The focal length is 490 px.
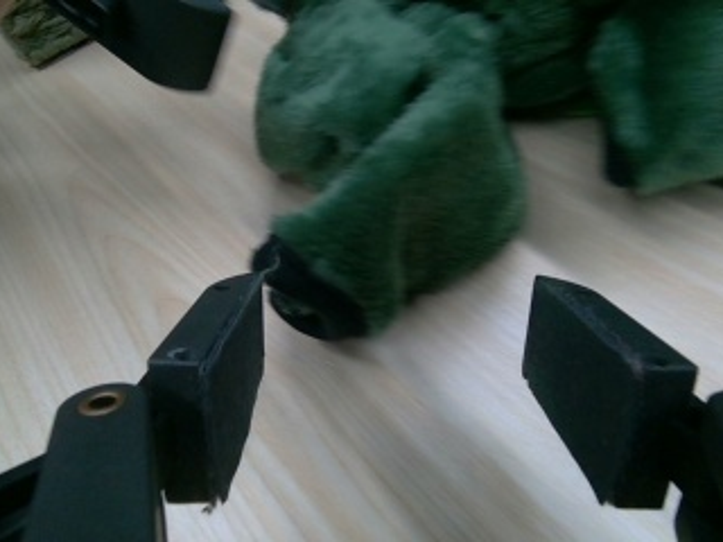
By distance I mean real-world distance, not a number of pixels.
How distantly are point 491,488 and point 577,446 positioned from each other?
0.173ft

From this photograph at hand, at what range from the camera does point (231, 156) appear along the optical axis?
0.206m

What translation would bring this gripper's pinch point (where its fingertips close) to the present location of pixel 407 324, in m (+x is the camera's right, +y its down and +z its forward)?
(0.009, 0.010, 0.039)

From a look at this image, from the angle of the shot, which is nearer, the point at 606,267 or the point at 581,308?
the point at 581,308

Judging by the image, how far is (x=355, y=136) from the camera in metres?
0.140

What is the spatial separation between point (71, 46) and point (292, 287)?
0.818 feet

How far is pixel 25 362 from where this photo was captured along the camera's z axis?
0.164 m

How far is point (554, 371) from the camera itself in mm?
84

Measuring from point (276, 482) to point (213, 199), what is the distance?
4.38 inches

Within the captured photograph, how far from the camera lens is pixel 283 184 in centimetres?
19.2

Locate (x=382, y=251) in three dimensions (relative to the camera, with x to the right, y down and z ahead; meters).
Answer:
(0.006, -0.005, 0.131)

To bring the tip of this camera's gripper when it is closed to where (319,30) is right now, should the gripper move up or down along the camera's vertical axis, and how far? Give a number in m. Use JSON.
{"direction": "up", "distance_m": 0.078}

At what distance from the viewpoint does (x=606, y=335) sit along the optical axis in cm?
7.2

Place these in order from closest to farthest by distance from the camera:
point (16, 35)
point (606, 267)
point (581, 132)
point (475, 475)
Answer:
point (475, 475) → point (606, 267) → point (581, 132) → point (16, 35)

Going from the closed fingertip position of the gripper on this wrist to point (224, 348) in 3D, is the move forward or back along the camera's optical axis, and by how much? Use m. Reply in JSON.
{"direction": "back", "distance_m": 0.041}

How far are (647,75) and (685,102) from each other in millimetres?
13

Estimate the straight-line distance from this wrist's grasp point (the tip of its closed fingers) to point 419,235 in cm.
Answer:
3.3

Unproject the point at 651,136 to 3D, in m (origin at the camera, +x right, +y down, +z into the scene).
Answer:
(0.080, -0.037, 0.137)

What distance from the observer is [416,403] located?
13.8 centimetres

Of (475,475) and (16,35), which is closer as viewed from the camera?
(475,475)

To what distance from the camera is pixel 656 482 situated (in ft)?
0.218

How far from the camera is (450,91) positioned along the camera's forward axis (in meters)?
0.127

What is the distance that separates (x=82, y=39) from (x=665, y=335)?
315 millimetres

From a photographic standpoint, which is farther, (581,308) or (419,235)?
(419,235)

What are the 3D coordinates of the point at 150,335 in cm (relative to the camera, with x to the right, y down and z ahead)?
(-7.1, 2.2, 16.2)

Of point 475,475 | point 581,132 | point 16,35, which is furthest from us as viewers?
point 16,35

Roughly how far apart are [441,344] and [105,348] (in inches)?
4.38
